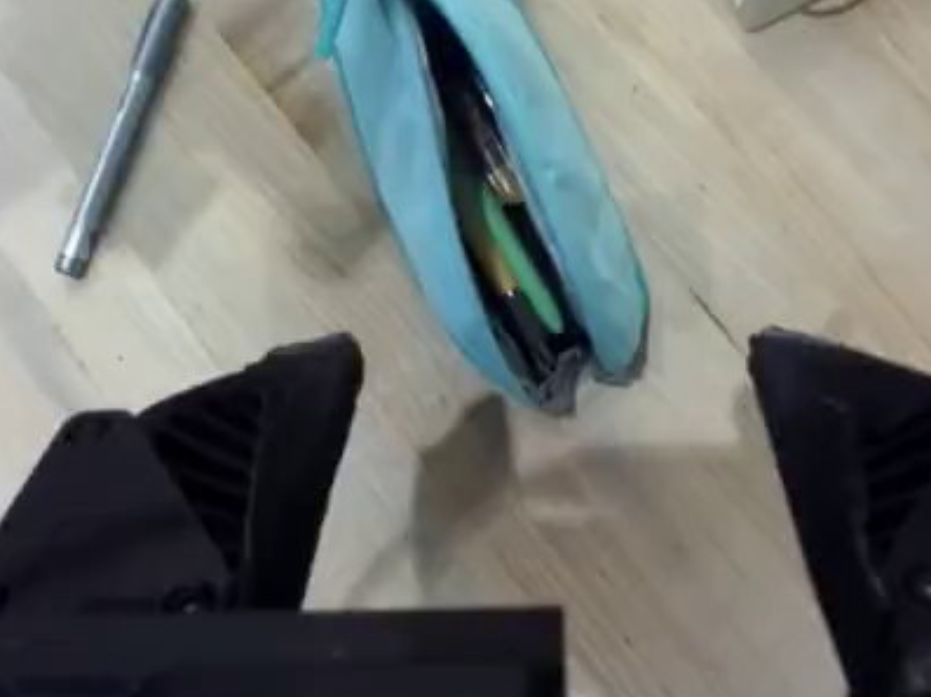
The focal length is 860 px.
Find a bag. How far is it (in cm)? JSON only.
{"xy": [505, 221], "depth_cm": 35.2}
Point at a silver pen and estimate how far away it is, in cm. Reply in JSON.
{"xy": [155, 48], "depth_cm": 39.3}
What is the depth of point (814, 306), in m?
0.369
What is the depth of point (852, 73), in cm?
38.5
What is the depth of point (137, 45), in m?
0.404
